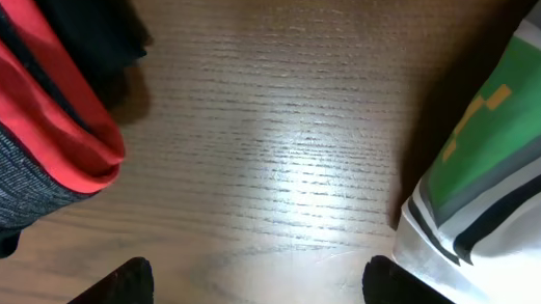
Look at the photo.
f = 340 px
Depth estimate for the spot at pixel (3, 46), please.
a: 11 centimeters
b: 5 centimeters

a

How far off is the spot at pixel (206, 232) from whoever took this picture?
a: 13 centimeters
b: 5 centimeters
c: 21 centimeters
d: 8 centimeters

c

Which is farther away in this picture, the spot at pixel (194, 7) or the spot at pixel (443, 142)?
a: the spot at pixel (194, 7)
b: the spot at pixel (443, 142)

b

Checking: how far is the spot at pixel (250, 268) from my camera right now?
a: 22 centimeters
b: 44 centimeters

a

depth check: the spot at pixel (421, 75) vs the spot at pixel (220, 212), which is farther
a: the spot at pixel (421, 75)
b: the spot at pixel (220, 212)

b

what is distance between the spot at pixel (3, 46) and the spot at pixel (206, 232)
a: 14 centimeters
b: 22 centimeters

a

